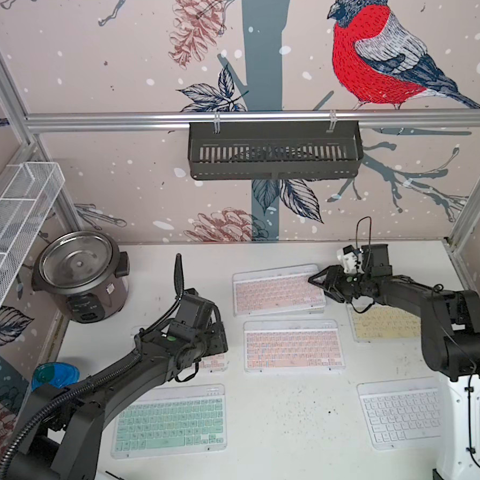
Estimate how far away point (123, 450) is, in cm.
83.6
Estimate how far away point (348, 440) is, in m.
0.85
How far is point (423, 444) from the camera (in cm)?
84.7
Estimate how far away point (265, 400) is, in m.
0.91
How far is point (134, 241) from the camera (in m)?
1.26
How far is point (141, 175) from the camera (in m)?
1.10
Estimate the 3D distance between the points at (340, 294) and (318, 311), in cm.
9.6
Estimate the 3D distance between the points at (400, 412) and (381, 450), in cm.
10.0
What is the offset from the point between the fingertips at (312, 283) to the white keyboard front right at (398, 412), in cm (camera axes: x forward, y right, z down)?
-19.4, 16.3, 28.8
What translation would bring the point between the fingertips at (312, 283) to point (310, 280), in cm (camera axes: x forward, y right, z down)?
-2.8, -1.0, -0.9
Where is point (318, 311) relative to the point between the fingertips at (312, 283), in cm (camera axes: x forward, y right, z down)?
-1.4, 1.2, 7.4
